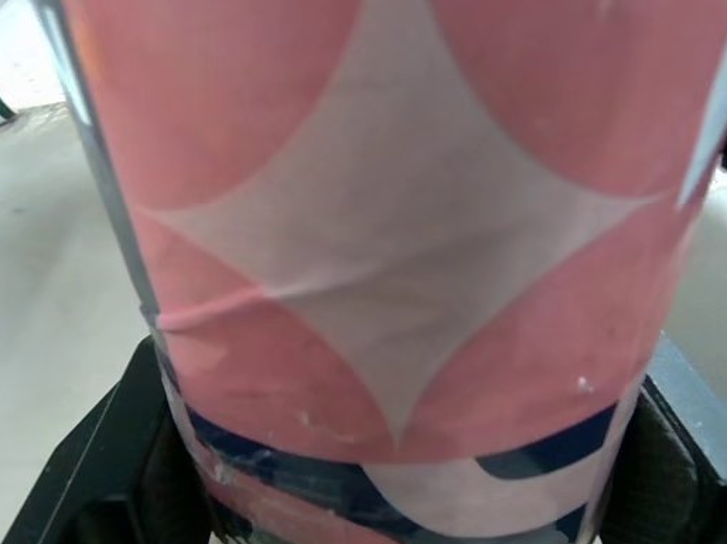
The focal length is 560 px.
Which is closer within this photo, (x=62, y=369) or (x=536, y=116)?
(x=536, y=116)

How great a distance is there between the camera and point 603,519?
72 mm

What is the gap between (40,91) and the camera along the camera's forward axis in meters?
0.26

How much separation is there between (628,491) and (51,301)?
15.4 cm

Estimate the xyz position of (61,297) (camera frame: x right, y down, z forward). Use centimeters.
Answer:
(-8.8, 0.7, 16.0)

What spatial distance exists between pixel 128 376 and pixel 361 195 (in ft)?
0.15

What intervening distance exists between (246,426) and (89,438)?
2.2cm

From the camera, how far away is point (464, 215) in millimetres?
45

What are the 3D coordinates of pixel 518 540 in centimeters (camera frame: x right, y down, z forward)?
(1.7, 2.9, 5.9)

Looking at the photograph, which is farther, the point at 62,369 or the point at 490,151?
the point at 62,369

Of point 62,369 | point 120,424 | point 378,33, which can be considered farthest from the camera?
point 62,369

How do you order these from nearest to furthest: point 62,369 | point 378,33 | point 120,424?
point 378,33 → point 120,424 → point 62,369

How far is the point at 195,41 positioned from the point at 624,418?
0.06m

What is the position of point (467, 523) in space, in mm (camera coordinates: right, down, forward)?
(11, 26, 56)

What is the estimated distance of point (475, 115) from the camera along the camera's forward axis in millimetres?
42

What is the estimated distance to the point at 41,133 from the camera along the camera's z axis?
0.25 meters

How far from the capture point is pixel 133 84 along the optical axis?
0.04 metres

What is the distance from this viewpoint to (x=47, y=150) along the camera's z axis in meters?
0.24

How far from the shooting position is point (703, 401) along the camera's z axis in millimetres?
64

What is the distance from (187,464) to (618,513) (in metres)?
0.06

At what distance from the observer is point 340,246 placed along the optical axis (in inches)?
1.84

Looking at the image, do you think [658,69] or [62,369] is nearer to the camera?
[658,69]
